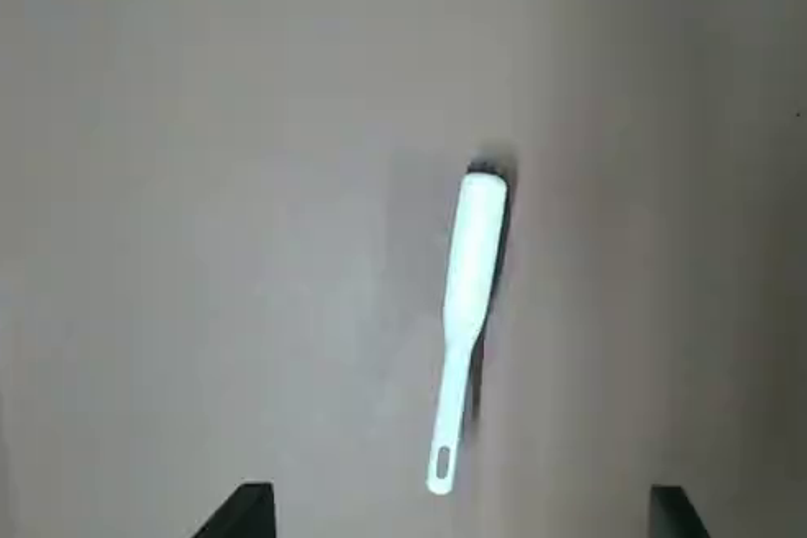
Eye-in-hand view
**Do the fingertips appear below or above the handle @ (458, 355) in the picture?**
Below.

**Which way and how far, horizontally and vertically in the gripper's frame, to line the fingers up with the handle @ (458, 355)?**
3.5 centimeters to the left, 5.8 centimeters down.

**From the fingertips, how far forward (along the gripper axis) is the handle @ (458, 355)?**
40.1 centimeters.

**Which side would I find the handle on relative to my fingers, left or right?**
Left.

